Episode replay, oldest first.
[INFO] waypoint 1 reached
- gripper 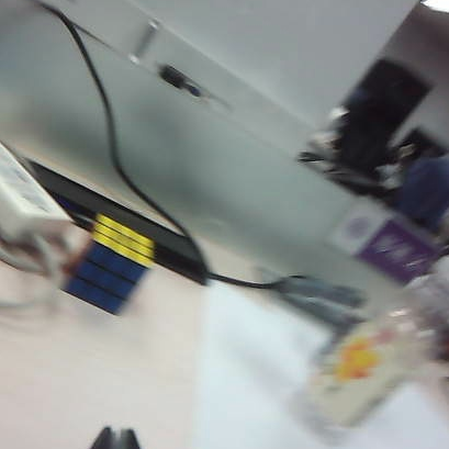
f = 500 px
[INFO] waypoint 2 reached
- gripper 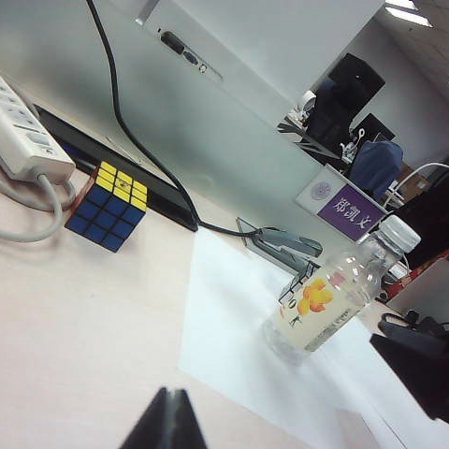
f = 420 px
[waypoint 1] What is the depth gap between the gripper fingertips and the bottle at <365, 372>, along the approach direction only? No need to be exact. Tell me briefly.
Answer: Around 277 millimetres forward.
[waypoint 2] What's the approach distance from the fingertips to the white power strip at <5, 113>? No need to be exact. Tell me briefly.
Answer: That'd be 357 millimetres.
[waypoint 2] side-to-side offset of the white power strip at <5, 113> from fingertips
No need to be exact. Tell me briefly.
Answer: 200 millimetres left, more or less.
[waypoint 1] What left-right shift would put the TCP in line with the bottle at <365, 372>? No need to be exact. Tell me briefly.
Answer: That's 189 millimetres right.
